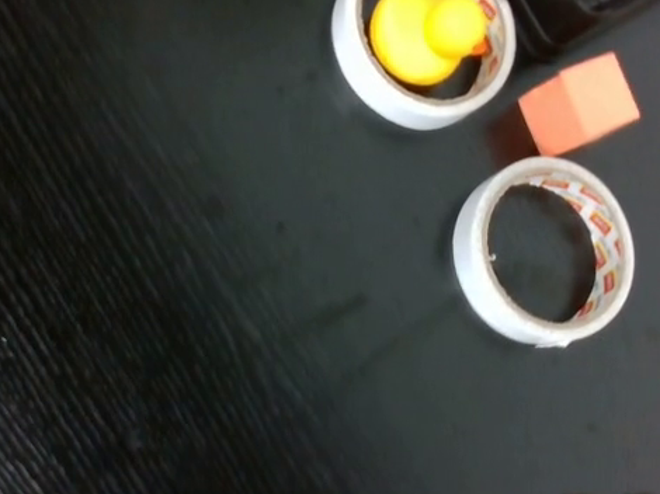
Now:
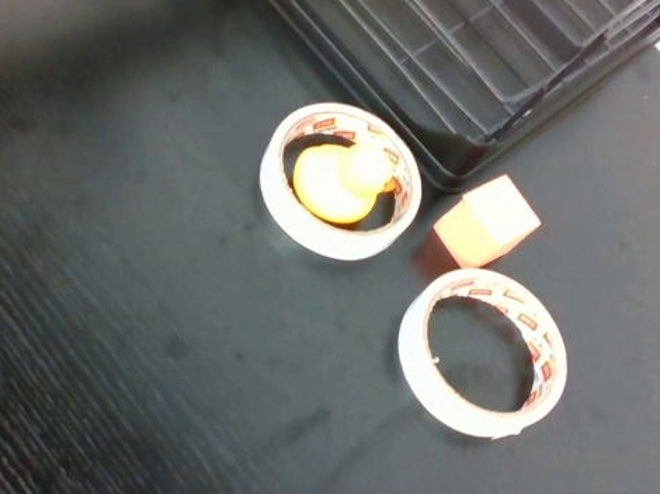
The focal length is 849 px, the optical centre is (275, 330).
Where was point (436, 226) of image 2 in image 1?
[521, 100]
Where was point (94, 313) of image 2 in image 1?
[129, 158]
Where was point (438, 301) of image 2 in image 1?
[507, 190]
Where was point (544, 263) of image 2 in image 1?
[632, 158]
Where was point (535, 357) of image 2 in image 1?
[600, 263]
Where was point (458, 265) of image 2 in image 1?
[537, 151]
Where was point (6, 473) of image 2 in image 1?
[20, 324]
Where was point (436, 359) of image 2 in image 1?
[492, 257]
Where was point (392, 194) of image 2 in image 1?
[480, 57]
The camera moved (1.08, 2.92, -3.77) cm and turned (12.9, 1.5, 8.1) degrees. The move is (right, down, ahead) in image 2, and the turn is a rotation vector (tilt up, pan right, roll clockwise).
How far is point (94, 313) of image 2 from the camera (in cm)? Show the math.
In image 1: (129, 158)
Lens distortion: small
With the camera's turn undone = (129, 158) rotated by (-12.9, -1.5, -8.1) degrees = (100, 374)
Disparity in y = 374 - 313 = 61 px
Pixels from centre = 374 - 330 = 44 px
Depth = (focal length * move down - pixels from centre * move ahead) / disparity = (849 * 2.92 - 44 * (-3.77)) / 61 = (2479.08 - (-165.88)) / 61 = 2644.96 / 61 = 43.4 cm
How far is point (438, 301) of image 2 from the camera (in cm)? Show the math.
In image 1: (507, 190)
Lens distortion: small
With the camera's turn undone = (507, 190) rotated by (-12.9, -1.5, -8.1) degrees = (472, 353)
Disparity in y = 353 - 301 = 52 px
Pixels from centre = 353 - 330 = 23 px
Depth = (focal length * move down - pixels from centre * move ahead) / disparity = (849 * 2.92 - 23 * (-3.77)) / 52 = (2479.08 - (-86.71)) / 52 = 2565.79 / 52 = 49.3 cm
